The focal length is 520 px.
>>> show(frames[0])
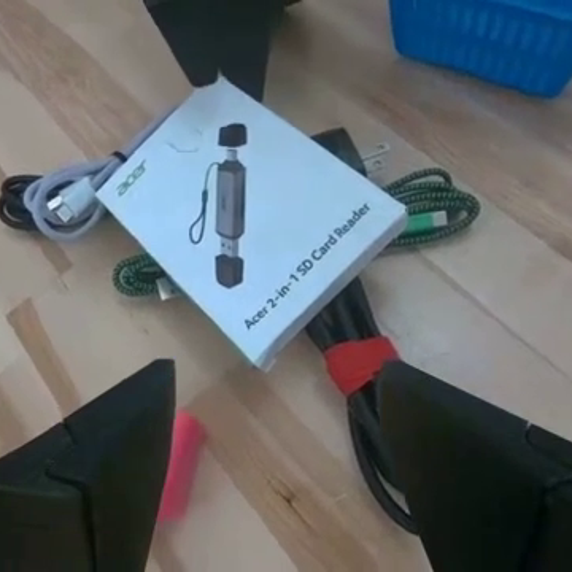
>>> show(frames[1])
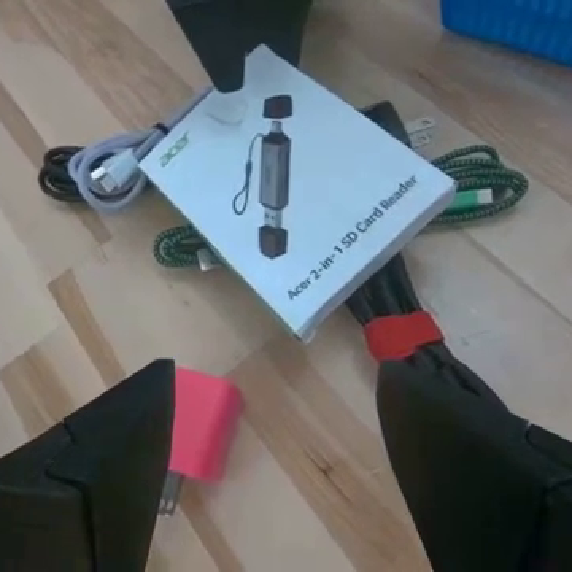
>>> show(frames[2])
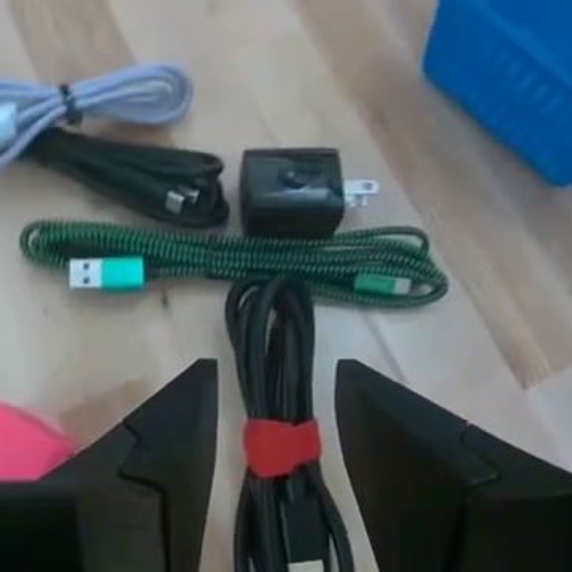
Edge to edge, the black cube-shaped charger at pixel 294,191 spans 1.6 in.
